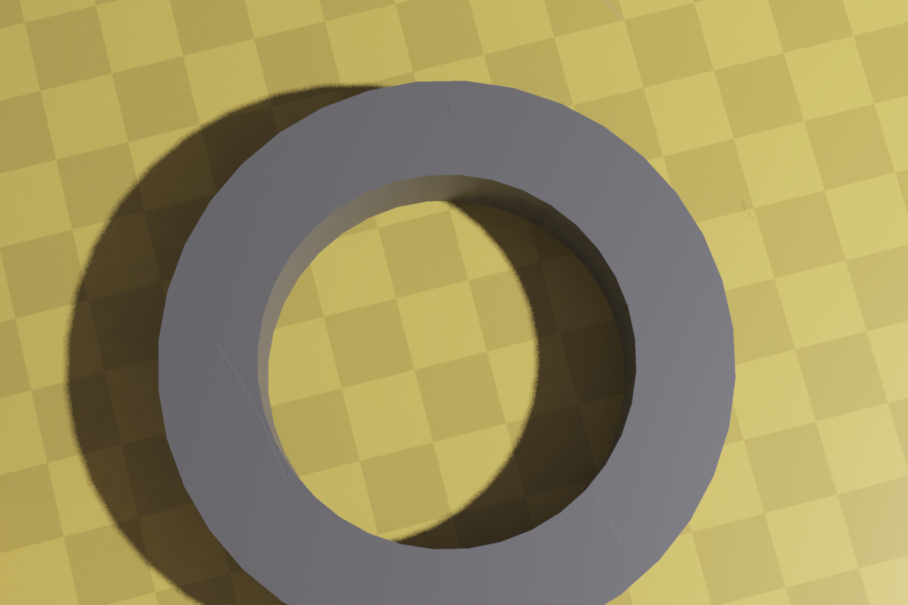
<question>In the actual world, the spot at (478, 164) is how far from the spot at (660, 321) in inches? Leave out the unit.</question>
<answer>1.9</answer>
<question>From this vantage point, how far off is the spot at (478, 164) in inches? Leave out the unit.</question>
<answer>15.3</answer>
<question>Camera-to-spot at (691, 415) range in inches? Leave out the unit.</question>
<answer>15.0</answer>
<question>Compute the depth of the spot at (735, 306) in camera coordinates. I need it in inches. Leave out the unit.</question>
<answer>16.1</answer>
<question>What depth does the camera see the spot at (249, 482) at in inches? Leave out the unit.</question>
<answer>14.9</answer>
<question>How far away does the spot at (236, 409) sit from the point where this was shot in inches? Leave out the unit.</question>
<answer>15.0</answer>
<question>What's the distance to the spot at (367, 385) from the camera position in inches? Leave out the unit.</question>
<answer>16.0</answer>
<question>What's the distance to the spot at (660, 321) from the camera position in inches? Leave out the unit.</question>
<answer>15.1</answer>
